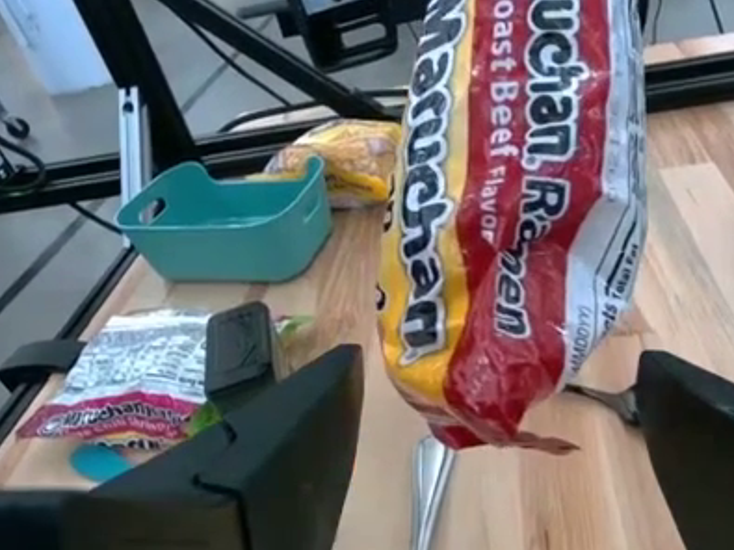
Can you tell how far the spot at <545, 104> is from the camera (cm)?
Roughly 9.4 cm from the viewpoint.
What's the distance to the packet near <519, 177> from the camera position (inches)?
It's about 3.7 in away.
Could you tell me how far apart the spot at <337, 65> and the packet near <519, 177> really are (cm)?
Close to 18.6 cm.
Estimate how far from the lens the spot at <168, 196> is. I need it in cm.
I'd say 53.5 cm.
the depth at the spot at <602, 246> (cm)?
9.5 cm from the camera.
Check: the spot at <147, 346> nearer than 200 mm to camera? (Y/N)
N
